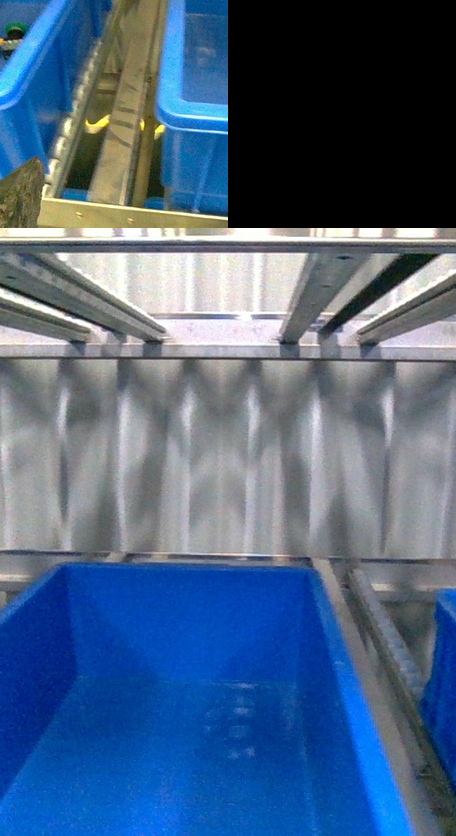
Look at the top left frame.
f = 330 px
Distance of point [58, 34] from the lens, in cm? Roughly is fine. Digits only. 38
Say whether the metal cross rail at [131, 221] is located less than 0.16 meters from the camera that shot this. no
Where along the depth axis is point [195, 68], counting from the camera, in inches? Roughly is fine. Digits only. 22
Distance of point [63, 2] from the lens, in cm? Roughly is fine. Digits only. 38
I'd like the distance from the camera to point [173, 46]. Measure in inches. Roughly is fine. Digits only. 12
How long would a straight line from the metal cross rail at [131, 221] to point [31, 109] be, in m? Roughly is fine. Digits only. 0.16
